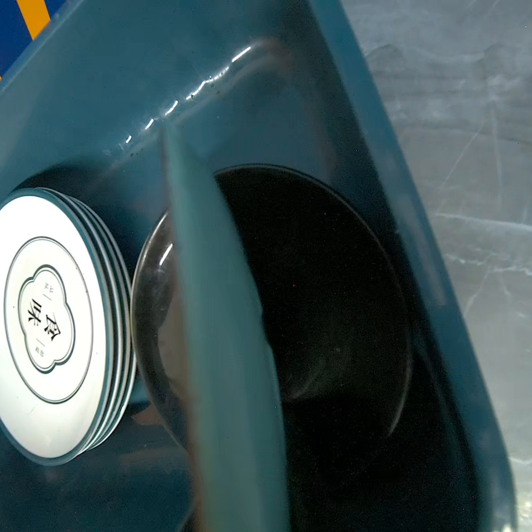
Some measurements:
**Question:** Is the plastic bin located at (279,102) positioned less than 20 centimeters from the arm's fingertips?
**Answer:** yes

